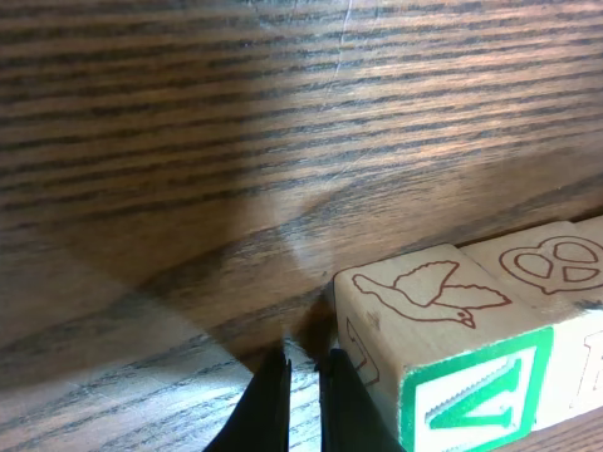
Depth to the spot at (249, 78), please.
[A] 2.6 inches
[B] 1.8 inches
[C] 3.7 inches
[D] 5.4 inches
A

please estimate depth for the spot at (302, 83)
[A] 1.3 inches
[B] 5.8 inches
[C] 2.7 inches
C

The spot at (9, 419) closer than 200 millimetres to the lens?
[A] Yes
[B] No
A

